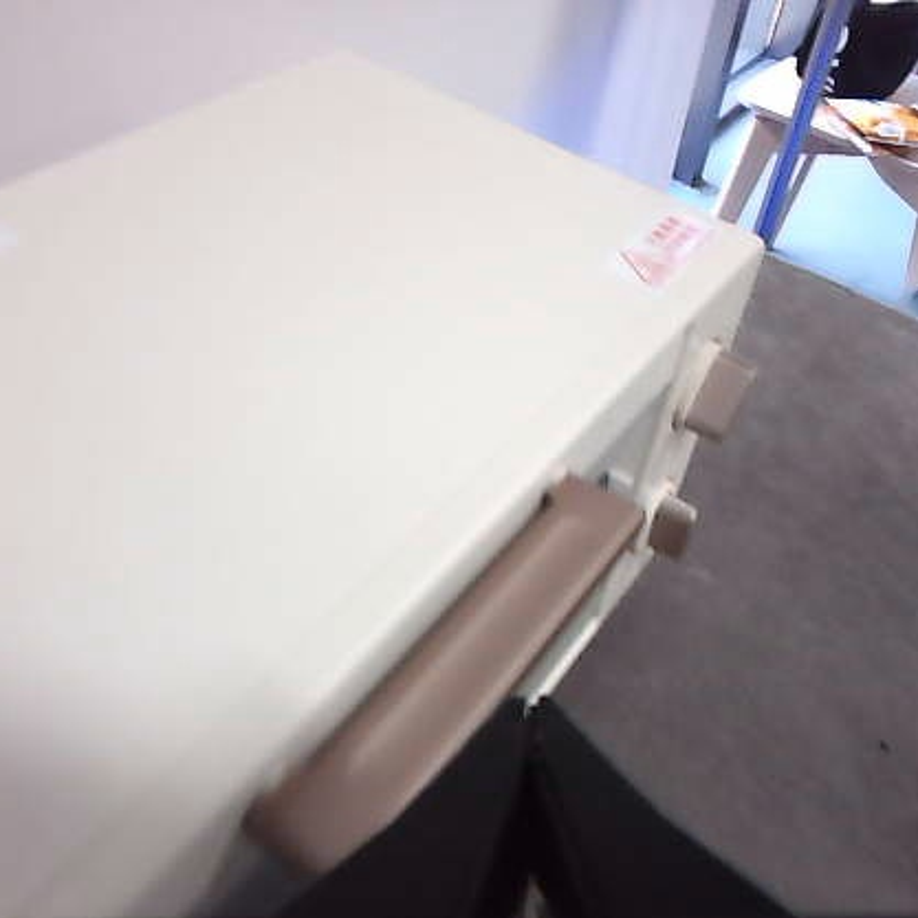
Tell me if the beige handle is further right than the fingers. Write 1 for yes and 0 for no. 0
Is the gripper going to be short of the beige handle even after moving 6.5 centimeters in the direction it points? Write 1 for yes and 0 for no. 1
